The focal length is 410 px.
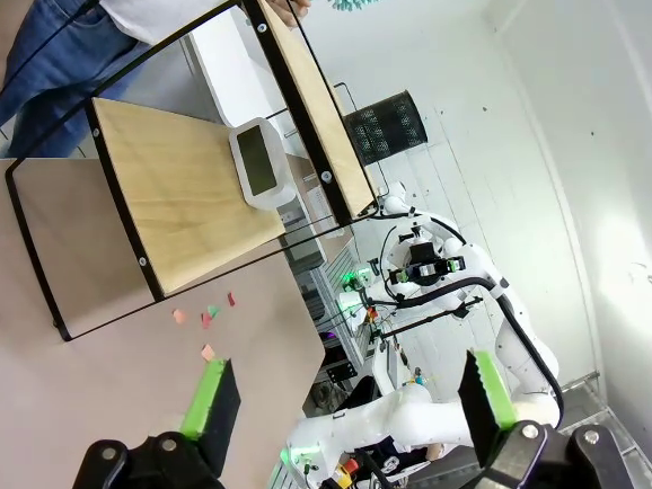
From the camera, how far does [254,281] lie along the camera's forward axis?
908 mm

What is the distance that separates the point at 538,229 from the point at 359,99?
2.040 m

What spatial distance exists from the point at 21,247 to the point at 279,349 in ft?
2.051

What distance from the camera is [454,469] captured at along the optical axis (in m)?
3.441

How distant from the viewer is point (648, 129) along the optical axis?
1.668 meters

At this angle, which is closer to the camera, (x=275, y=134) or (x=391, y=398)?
(x=275, y=134)

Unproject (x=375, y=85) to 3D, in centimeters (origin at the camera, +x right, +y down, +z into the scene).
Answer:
(45.3, -147.1, 356.7)

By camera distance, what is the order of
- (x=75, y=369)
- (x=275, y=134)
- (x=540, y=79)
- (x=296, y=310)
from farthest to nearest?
(x=540, y=79) → (x=296, y=310) → (x=275, y=134) → (x=75, y=369)

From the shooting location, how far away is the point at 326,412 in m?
3.183

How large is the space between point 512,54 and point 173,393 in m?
3.683

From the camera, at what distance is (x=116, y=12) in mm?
483

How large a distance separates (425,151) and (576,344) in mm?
2457

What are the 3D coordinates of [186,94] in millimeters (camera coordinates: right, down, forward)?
(-405, -442, 1096)

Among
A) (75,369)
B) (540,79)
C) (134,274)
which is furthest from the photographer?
(540,79)

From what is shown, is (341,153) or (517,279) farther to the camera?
(517,279)

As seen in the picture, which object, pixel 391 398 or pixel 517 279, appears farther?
pixel 517 279

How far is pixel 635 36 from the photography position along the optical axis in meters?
1.425

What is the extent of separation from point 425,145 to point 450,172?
332 millimetres

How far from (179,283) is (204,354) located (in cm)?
30.1

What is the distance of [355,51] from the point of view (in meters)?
3.376

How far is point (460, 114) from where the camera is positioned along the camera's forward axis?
3.433m

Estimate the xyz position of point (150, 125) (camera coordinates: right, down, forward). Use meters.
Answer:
(-0.192, -0.132, 0.410)

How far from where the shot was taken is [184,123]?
0.491m
